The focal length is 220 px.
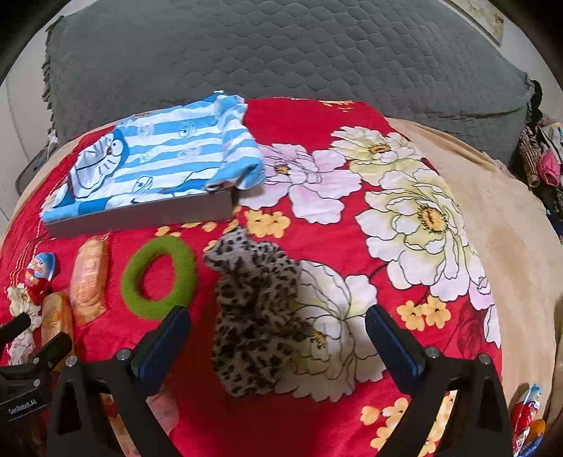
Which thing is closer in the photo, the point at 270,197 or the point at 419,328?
the point at 419,328

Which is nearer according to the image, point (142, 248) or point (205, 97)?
point (142, 248)

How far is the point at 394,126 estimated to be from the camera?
0.42 metres

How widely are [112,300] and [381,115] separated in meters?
0.54

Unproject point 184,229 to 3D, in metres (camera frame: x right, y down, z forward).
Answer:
(-0.098, -0.017, 0.207)

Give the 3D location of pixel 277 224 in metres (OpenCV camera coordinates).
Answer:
(-0.002, -0.019, 0.194)

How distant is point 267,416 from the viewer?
0.11 meters

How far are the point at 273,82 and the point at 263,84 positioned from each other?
28 mm

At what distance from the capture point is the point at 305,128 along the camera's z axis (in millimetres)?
323

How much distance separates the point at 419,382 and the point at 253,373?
0.292 ft

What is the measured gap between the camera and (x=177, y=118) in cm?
30.7

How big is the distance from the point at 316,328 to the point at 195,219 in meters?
0.16

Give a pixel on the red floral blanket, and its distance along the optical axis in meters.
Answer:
(316,116), 0.348 meters

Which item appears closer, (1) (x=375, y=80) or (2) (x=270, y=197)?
(2) (x=270, y=197)

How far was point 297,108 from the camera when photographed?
375 mm

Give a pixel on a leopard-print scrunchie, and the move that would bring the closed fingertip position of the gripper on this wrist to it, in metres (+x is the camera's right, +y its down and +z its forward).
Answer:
(253, 316), offset (-0.017, 0.006, -0.005)

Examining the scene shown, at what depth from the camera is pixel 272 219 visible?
197 mm

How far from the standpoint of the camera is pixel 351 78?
1.464 feet

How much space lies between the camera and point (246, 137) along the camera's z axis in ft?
0.68
